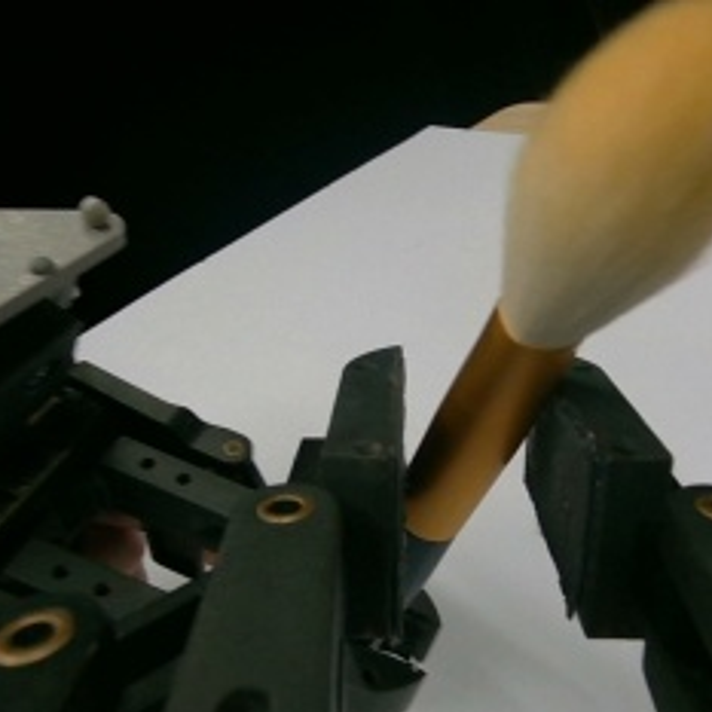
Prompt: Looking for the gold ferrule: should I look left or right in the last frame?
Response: Right.

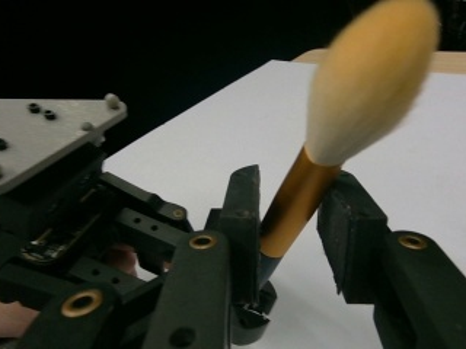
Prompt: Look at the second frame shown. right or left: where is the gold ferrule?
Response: Right.

